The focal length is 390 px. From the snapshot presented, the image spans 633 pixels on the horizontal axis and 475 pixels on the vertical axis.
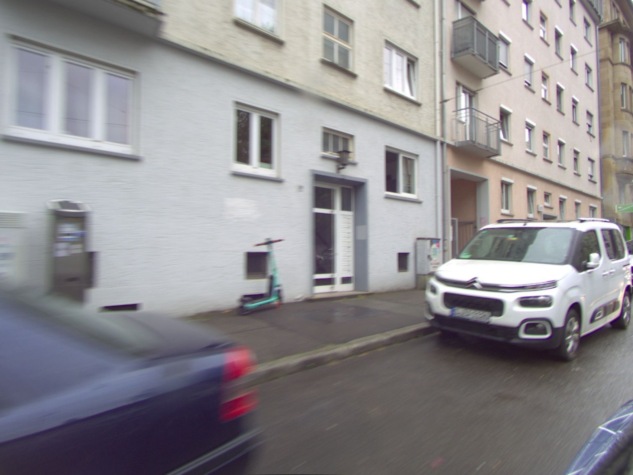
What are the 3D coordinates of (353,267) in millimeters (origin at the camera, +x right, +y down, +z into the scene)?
(904, 713, 9652)

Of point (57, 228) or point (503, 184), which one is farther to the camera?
point (503, 184)

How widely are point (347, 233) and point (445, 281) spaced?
416cm

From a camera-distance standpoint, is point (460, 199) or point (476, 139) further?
point (460, 199)

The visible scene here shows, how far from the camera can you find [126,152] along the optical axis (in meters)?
5.87

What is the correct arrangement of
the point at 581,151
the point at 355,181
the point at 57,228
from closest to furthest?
the point at 57,228 → the point at 355,181 → the point at 581,151

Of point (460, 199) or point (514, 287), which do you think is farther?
point (460, 199)

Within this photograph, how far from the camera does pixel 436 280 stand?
5.73m

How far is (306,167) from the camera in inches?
326

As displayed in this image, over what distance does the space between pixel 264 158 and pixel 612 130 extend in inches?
1149

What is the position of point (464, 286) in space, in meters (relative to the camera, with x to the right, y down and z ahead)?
(1.95, 0.62, 5.32)

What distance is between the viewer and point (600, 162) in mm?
24903

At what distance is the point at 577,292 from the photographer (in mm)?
5074

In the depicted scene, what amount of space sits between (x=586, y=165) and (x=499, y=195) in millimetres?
11974

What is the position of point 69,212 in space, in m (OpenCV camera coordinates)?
(-3.11, -0.30, 4.77)

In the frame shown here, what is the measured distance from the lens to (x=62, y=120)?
209 inches

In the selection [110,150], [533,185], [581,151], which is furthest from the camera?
[581,151]

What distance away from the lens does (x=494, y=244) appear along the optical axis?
7152mm

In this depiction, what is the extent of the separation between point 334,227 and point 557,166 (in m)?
15.6

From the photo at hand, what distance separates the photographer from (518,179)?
634 inches

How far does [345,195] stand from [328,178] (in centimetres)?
151

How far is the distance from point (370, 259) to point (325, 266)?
156 centimetres

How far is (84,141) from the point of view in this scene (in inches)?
215
